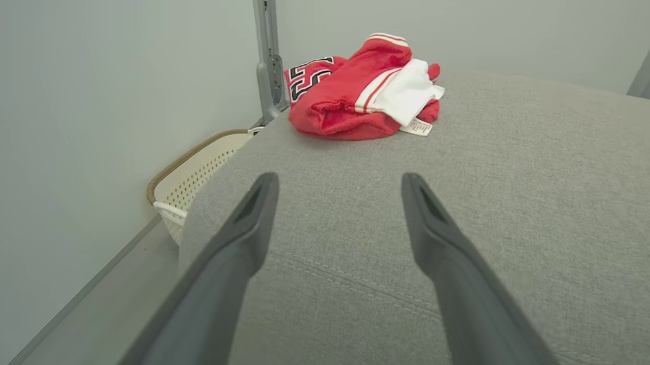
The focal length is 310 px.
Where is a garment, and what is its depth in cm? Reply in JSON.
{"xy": [363, 90], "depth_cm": 35.7}
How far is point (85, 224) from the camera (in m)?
0.470
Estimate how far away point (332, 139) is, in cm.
33.9
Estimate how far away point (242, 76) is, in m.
0.831
